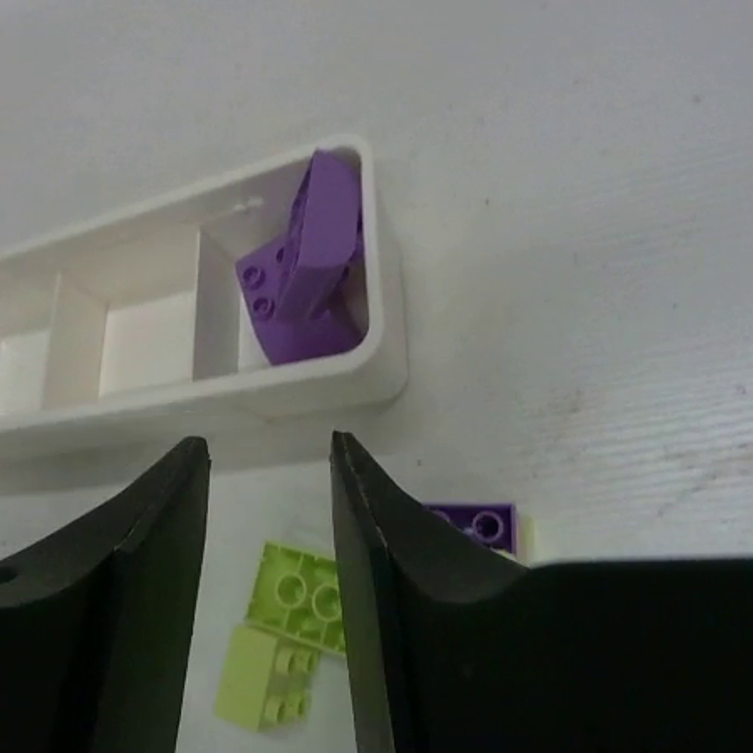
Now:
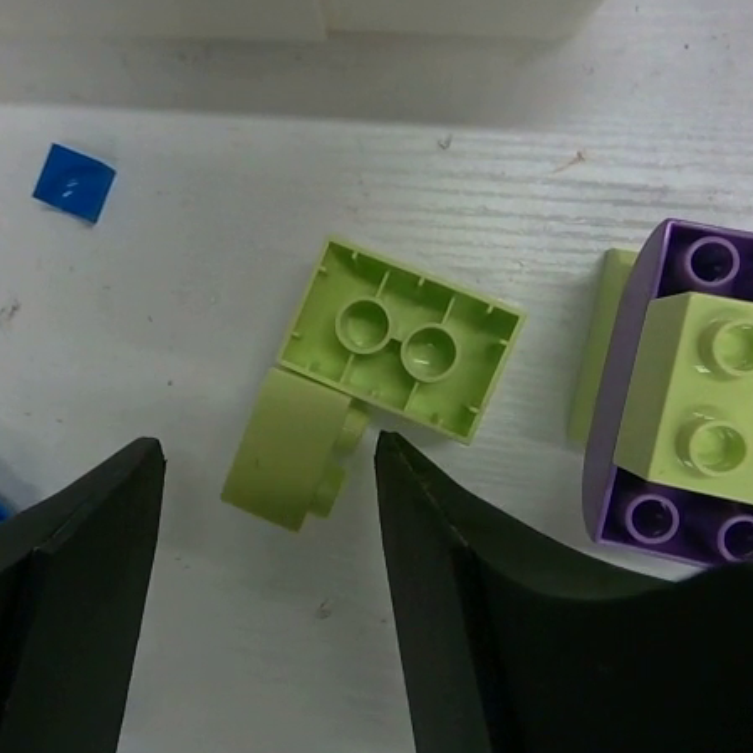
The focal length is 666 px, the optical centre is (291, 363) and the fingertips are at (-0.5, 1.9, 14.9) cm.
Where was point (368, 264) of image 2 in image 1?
[289, 552]
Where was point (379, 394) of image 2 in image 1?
[305, 634]
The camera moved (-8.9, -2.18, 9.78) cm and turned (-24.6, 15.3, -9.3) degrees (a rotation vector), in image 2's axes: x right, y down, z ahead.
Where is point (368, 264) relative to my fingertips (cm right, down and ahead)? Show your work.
Same point in image 1: (289, 552)
Lens distortion: small
With the camera's turn undone = (289, 552) rotated by (24.6, -15.3, 9.3) degrees = (99, 244)
Parallax in x = 99 - 368 = -269 px
Pixels from centre = 99 - 291 = -192 px
Depth = (focal length * move right - pixels from centre * move ahead) / parallax = (666 * (-8.9) - (-192) * 9.78) / (-269) = (-5927.4 - (-1877.76)) / (-269) = -4049.64 / (-269) = 15.1 cm
Right of the camera = (x - centre x) * depth / focal length = (368 - 291) * 15.1 / 666 = 1.7 cm
Down from the camera = (y - centre y) * depth / focal length = (264 - 363) * 15.1 / 666 = -2.2 cm
From the fingertips = (right, down, depth) - fingertips = (1.7, -2.2, 15.1) - (-0.5, 1.9, 14.9) = (2.2, -4.1, 0.2) cm
Between the fingers? no
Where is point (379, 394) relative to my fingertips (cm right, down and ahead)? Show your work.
Same point in image 1: (305, 634)
Lens distortion: small
With the camera's turn undone = (305, 634) rotated by (24.6, -15.3, 9.3) degrees = (107, 322)
Parallax in x = 107 - 379 = -272 px
Pixels from centre = 107 - 291 = -184 px
Depth = (focal length * move right - pixels from centre * move ahead) / parallax = (666 * (-8.9) - (-184) * 9.78) / (-272) = (-5927.4 - (-1799.52)) / (-272) = -4127.88 / (-272) = 15.2 cm
Right of the camera = (x - centre x) * depth / focal length = (379 - 291) * 15.2 / 666 = 2.0 cm
Down from the camera = (y - centre y) * depth / focal length = (394 - 363) * 15.2 / 666 = 0.7 cm
From the fingertips = (right, down, depth) - fingertips = (2.0, 0.7, 15.2) - (-0.5, 1.9, 14.9) = (2.5, -1.2, 0.3) cm
Between the fingers? maybe
